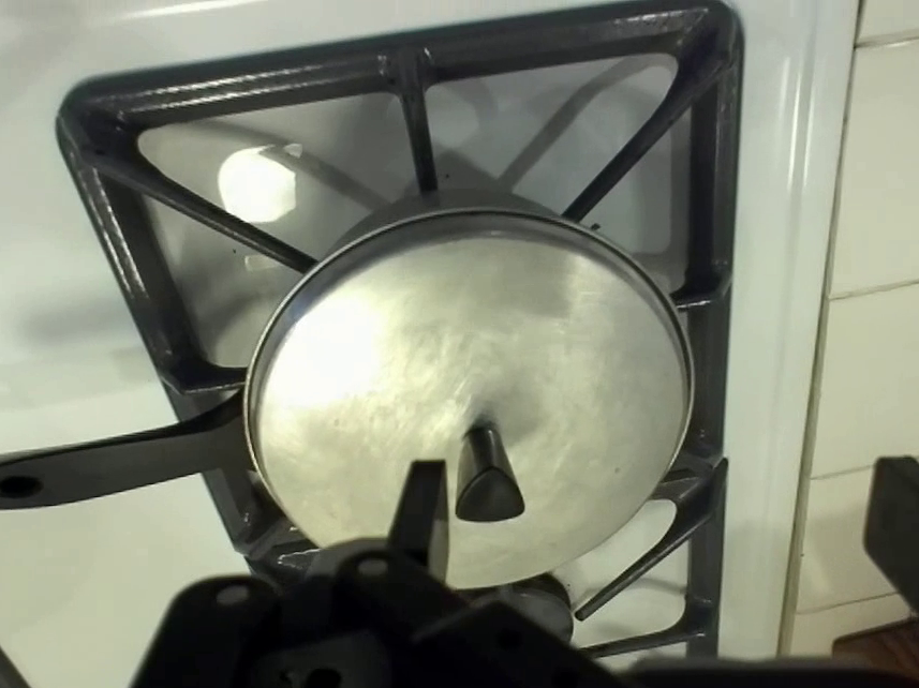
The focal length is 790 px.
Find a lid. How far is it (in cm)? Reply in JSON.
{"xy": [465, 322], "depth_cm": 25.3}
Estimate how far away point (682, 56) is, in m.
0.304
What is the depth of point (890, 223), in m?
0.364
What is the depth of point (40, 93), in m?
0.287
